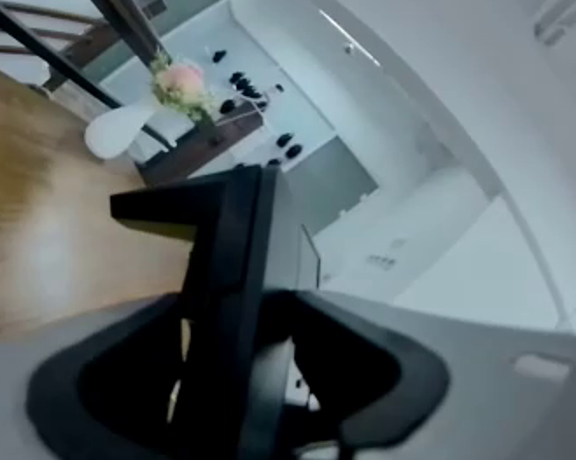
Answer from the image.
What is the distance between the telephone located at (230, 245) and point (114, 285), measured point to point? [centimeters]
41.1 centimeters
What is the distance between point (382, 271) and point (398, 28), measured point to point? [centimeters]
170.4 centimeters
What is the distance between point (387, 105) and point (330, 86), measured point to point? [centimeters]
86.9 centimeters
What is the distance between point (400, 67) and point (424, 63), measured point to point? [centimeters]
19.0 centimeters
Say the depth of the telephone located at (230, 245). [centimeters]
10.3 centimeters
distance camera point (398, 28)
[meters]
1.411 meters
